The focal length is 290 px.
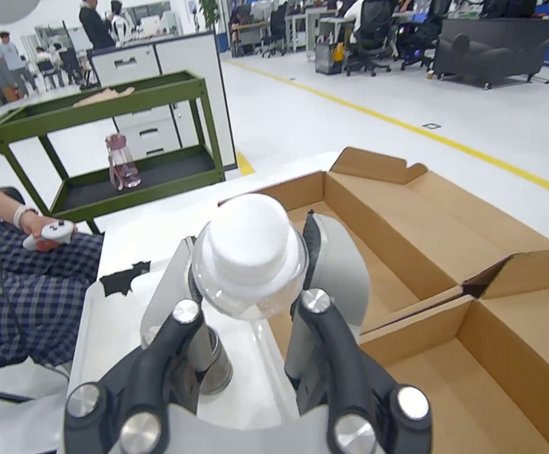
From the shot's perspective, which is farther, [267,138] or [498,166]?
[267,138]

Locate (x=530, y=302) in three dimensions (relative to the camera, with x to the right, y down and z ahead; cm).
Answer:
(27.9, 8.2, 30.8)

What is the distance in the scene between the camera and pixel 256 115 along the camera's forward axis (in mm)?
3033

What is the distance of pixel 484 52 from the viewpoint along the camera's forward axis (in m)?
2.814

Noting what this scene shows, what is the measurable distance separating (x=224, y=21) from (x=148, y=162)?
19.064 ft

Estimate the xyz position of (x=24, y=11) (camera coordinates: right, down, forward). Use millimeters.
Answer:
(-367, -318, 381)

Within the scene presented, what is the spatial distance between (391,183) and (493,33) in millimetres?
3358

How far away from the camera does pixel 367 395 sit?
0.065m

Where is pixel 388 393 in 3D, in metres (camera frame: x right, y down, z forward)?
(0.029, 0.043, 0.072)

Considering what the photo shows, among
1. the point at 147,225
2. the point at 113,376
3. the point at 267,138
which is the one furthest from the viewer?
the point at 267,138

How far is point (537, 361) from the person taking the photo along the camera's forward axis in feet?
0.799

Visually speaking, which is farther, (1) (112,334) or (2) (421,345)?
(1) (112,334)

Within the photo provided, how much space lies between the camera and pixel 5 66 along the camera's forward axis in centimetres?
452.3

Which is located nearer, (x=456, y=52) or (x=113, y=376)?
(x=113, y=376)

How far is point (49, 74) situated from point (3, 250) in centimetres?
610.6

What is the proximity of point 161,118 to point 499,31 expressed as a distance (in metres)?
3.253

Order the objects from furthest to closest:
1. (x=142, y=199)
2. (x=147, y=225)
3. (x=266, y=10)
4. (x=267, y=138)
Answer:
(x=266, y=10) → (x=267, y=138) → (x=142, y=199) → (x=147, y=225)

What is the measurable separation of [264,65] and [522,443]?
19.516ft

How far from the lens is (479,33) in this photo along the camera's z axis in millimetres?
2824

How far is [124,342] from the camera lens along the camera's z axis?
379 mm

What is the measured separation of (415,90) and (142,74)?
2.820 metres

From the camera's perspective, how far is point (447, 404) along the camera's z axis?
0.279m

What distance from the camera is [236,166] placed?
2.151m
